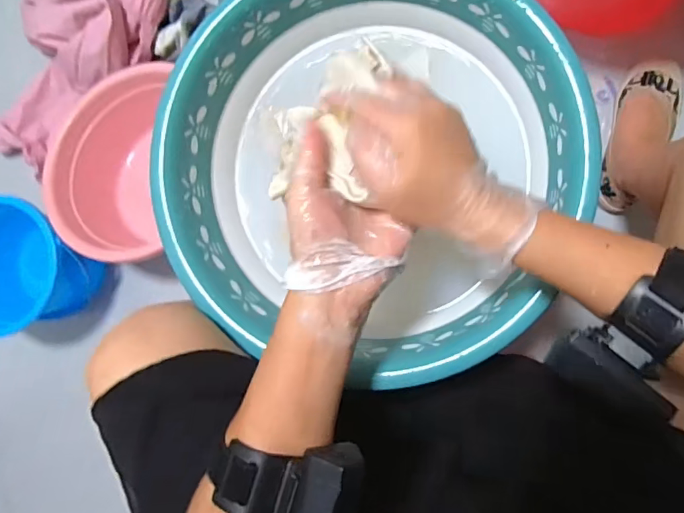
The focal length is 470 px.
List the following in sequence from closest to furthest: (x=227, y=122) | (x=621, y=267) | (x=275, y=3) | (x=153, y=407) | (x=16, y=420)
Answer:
1. (x=621, y=267)
2. (x=153, y=407)
3. (x=275, y=3)
4. (x=227, y=122)
5. (x=16, y=420)

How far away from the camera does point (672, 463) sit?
32.5cm

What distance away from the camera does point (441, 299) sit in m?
0.451

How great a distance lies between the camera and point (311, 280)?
0.992 ft

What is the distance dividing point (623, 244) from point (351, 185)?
0.172 m

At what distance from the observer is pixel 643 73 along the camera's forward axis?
2.107ft

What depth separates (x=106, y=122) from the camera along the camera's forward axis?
30.93 inches

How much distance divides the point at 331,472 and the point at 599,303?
17.8 centimetres

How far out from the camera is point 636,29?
63.5 centimetres

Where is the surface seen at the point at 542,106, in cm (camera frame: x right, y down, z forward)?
(17.5, -13.1, 38.6)

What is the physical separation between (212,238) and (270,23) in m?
0.209

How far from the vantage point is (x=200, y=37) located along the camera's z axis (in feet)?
1.370

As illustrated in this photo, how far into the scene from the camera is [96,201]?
0.795 metres

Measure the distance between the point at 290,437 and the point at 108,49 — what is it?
730 millimetres

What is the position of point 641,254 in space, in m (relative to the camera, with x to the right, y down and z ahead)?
(0.170, -0.001, 0.254)

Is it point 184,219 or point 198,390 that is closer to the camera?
point 198,390

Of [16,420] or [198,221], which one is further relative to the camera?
[16,420]

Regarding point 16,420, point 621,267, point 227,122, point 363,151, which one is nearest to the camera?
point 621,267

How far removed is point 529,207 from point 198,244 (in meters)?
0.288

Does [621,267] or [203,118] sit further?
[203,118]

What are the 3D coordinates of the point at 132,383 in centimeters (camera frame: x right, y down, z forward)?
(-13.6, 8.2, 33.9)

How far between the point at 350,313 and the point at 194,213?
0.212m

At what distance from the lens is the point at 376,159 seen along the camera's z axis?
0.294 meters
